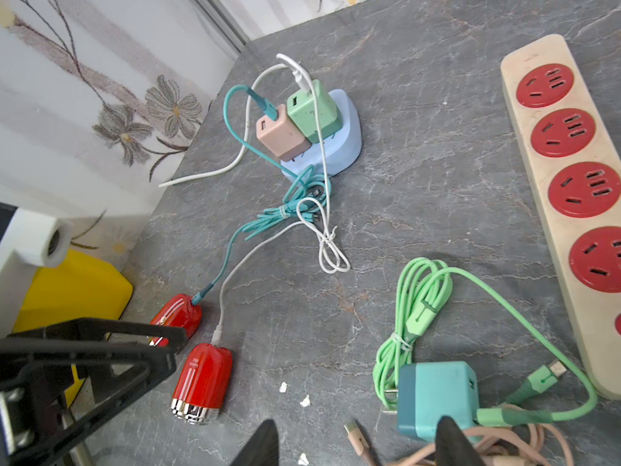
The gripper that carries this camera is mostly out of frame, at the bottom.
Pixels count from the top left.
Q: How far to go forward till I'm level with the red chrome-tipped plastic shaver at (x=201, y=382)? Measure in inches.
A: approximately 6.2 inches
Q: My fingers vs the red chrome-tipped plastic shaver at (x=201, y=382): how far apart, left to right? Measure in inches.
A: 5.8 inches to the left
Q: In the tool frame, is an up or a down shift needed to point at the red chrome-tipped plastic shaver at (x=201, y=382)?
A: down
